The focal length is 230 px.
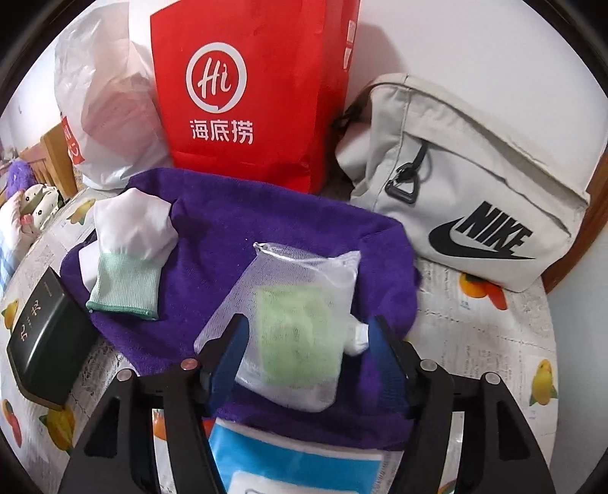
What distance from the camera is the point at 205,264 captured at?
0.697 ft

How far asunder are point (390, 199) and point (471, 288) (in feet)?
0.48

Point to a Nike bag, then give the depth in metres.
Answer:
[475,197], 0.173 metres

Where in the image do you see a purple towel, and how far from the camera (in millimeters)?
(266, 228), 245 millimeters

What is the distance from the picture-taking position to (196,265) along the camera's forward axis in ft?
0.69

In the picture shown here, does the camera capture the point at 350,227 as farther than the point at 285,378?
Yes

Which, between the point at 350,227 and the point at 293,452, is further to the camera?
the point at 350,227

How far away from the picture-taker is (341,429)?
0.363 feet

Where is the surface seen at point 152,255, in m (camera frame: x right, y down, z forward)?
(-0.150, -0.003, 0.188)

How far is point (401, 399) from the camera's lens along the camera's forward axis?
6.6 centimetres

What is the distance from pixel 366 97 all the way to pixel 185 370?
27.7cm

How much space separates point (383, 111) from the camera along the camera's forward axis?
0.18m

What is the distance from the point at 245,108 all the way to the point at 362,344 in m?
0.24

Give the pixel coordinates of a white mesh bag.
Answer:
[296, 327]

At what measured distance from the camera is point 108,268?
155 millimetres

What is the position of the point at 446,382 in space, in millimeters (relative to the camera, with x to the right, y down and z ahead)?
(47, 43, 62)

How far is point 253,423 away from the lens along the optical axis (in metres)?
0.11

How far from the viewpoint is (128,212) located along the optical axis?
17.5 centimetres

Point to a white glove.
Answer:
(129, 258)

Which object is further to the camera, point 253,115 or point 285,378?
point 253,115

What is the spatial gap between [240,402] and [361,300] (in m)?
0.12
